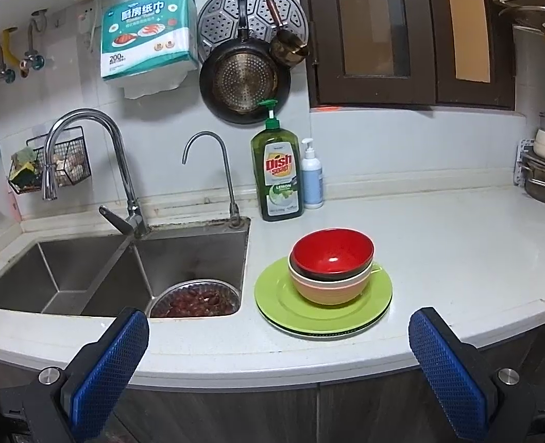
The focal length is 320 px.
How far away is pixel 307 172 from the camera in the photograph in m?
0.776

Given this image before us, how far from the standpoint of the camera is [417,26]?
0.646 m

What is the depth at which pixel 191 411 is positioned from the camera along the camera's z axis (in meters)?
0.431

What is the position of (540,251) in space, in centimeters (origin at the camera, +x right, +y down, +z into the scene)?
(57.2, 6.6, 49.6)

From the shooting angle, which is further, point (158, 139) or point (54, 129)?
point (158, 139)

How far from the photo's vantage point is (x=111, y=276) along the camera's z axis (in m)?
0.666

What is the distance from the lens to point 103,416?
69 mm

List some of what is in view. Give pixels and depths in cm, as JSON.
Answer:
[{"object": "white counter", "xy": [463, 261], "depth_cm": 52.4}, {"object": "steel sink", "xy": [118, 276], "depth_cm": 69.8}]

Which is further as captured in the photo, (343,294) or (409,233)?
(409,233)

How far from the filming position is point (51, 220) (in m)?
0.888

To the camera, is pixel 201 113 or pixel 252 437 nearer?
pixel 252 437

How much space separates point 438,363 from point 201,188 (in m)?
0.835

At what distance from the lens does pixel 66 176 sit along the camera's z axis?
73.1 cm

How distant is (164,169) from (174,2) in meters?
0.451

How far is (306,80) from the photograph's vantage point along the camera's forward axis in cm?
74.4

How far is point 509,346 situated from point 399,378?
201 mm

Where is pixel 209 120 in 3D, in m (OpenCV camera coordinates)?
(-0.163, -0.261, 0.785)

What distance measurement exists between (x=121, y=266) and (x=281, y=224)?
413mm
